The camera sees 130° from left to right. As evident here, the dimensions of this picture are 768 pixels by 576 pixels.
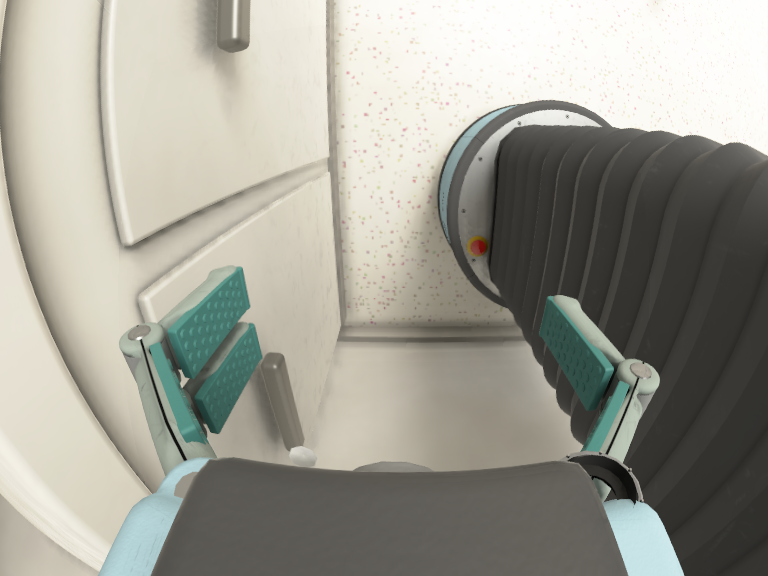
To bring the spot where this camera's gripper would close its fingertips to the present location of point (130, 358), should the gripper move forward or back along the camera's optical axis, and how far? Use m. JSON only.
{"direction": "back", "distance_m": 0.058}

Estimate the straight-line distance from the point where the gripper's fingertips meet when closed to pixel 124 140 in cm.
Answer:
19.4

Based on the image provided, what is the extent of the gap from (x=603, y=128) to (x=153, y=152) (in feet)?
1.504

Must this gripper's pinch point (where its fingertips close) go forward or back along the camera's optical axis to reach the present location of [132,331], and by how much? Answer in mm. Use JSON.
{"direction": "back", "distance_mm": 54}

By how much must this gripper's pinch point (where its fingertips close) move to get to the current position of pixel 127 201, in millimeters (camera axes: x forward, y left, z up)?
(31, 164, 65)

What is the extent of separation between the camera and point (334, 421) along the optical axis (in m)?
0.741

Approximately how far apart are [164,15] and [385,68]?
720 mm

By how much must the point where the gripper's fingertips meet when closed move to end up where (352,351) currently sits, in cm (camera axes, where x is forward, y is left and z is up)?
(86.1, 9.9, -17.8)

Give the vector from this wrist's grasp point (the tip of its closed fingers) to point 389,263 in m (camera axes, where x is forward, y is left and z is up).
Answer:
(0.853, -0.011, 0.083)

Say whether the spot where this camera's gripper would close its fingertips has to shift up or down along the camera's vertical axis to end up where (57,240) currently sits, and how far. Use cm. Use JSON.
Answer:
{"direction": "up", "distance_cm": 3.6}

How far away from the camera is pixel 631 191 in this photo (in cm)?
23.1

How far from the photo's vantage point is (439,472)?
0.071 feet

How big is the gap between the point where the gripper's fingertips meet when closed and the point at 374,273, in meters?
0.871

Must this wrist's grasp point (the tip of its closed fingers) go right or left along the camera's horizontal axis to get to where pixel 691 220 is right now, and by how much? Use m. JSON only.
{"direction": "right", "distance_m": 0.201}

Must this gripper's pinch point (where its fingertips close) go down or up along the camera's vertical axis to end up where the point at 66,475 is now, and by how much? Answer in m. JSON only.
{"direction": "down", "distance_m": 0.080}

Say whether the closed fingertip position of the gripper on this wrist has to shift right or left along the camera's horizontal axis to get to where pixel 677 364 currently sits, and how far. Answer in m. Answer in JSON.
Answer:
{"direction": "right", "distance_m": 0.200}

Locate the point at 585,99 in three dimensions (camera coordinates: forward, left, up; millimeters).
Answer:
(737, -572, 535)

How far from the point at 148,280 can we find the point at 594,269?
0.389 meters

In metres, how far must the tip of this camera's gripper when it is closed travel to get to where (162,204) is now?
0.190

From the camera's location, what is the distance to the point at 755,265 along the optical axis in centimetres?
10.6
